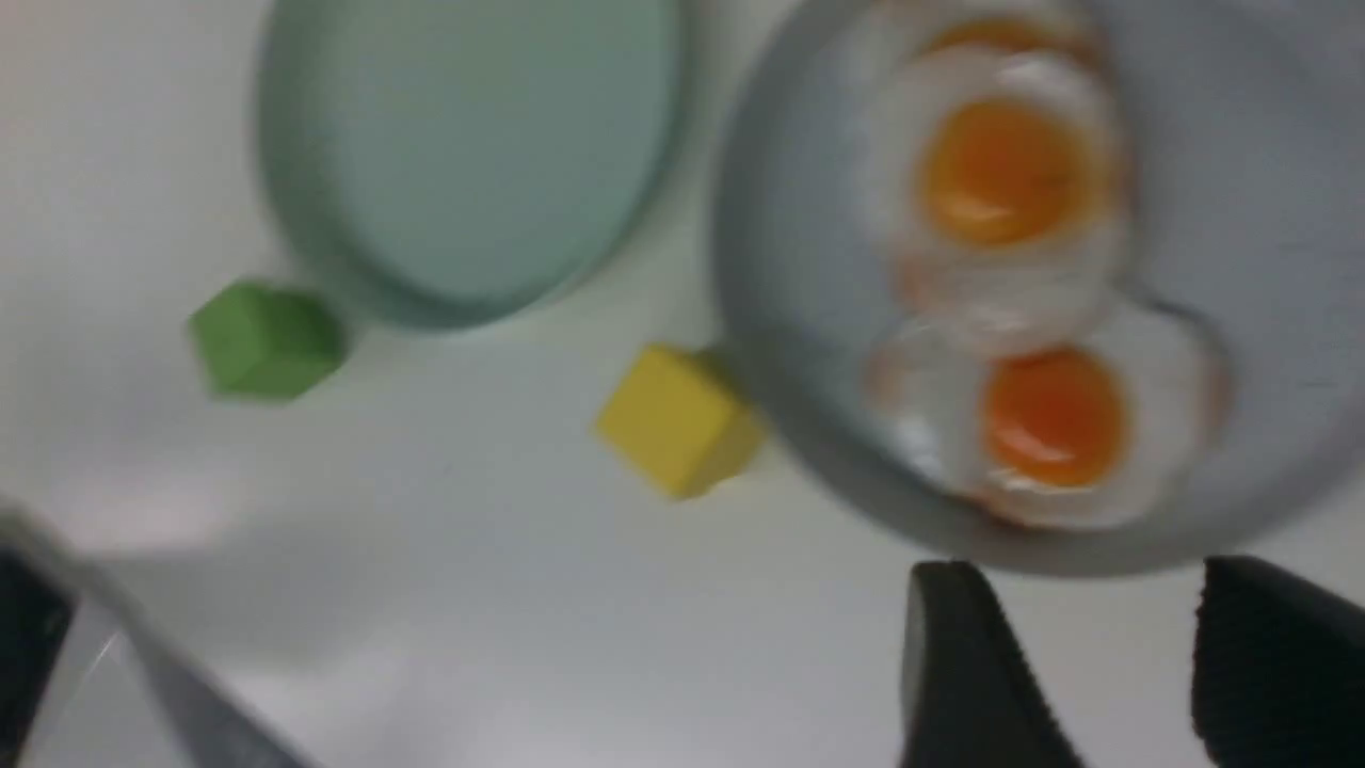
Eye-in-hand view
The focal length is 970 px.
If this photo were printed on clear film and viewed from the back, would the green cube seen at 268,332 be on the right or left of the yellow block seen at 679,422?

right

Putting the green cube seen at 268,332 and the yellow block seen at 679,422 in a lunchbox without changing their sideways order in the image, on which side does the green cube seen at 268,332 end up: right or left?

left

